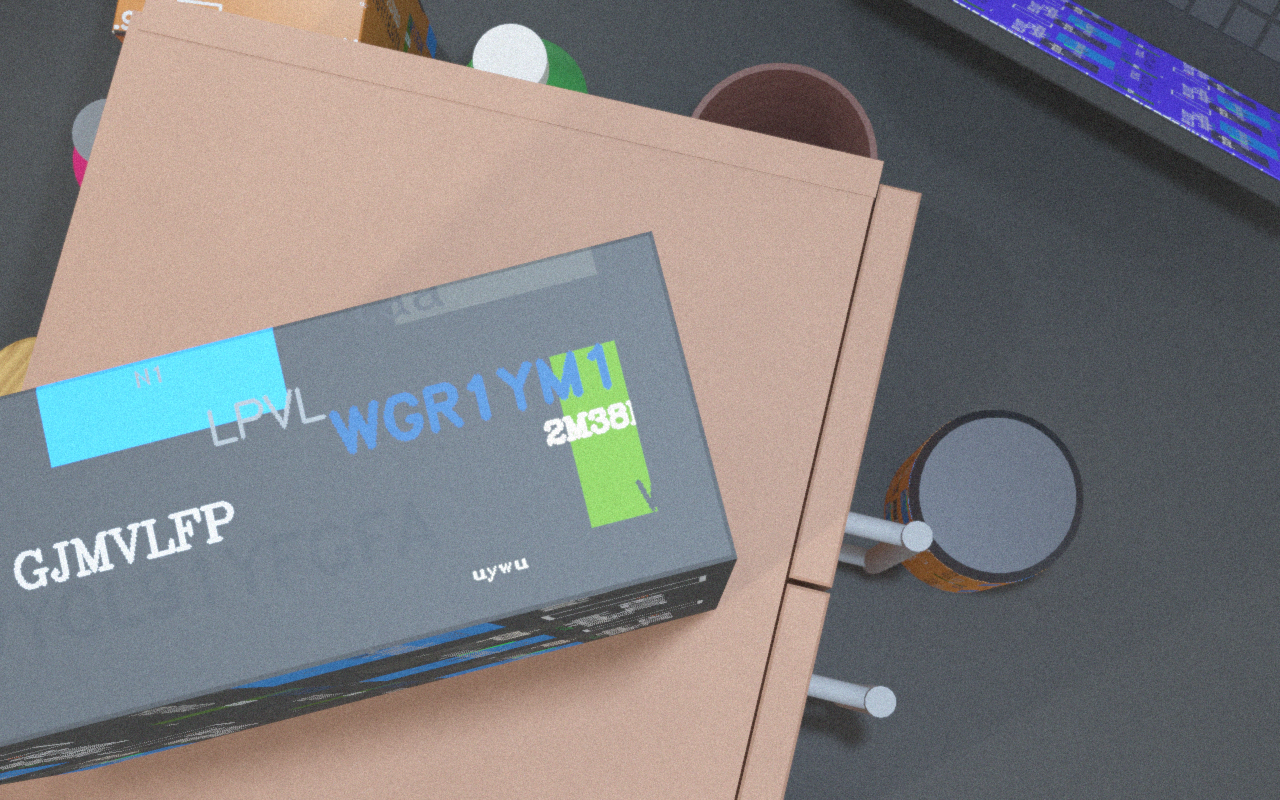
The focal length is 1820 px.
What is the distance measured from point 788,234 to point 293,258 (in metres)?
0.163

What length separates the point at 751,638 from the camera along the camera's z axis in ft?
1.892

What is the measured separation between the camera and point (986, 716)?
0.863 m

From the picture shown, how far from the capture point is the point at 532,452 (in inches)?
12.03

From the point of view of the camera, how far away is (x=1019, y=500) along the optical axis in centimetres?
76.8

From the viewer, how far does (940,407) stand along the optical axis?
34.84 inches

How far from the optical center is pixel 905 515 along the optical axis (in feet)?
2.594

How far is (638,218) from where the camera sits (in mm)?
598

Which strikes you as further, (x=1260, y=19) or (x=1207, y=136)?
(x=1260, y=19)

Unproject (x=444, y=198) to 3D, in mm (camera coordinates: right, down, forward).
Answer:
(-65, -67, 600)

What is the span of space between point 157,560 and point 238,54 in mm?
341

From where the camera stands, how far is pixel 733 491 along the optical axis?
584mm

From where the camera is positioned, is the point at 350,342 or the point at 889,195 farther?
the point at 889,195

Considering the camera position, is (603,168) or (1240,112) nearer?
(603,168)

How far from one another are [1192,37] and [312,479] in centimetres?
70.1

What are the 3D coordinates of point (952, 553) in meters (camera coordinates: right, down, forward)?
(0.132, 0.065, 0.765)
